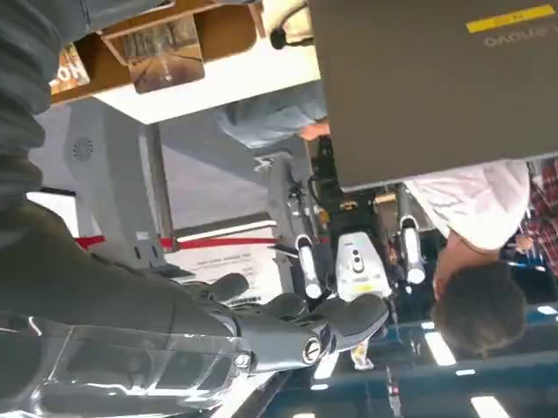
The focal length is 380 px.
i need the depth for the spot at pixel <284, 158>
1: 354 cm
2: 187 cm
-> 1
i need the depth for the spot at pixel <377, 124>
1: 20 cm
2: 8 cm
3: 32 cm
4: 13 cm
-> 3
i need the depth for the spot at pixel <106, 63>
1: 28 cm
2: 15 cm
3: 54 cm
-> 1
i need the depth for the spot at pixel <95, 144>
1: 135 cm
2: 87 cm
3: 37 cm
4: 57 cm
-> 1
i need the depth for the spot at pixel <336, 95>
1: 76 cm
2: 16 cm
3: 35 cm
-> 3
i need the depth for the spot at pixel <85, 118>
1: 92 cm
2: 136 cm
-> 2
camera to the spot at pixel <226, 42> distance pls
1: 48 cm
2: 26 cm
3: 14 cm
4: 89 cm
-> 2
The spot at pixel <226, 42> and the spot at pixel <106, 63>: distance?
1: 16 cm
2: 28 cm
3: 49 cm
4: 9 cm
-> 4
